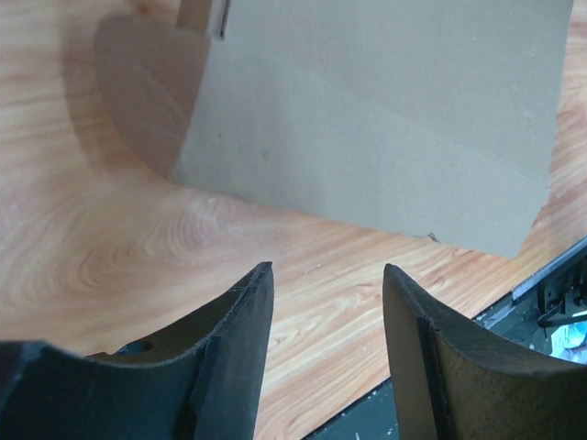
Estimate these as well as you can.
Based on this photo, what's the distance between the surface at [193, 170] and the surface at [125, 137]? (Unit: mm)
About 34 millimetres

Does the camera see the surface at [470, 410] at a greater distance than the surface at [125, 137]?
No

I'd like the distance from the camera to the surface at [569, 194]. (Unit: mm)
About 445 millimetres

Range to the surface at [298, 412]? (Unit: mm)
About 276 millimetres

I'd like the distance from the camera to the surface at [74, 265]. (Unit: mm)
About 197 millimetres

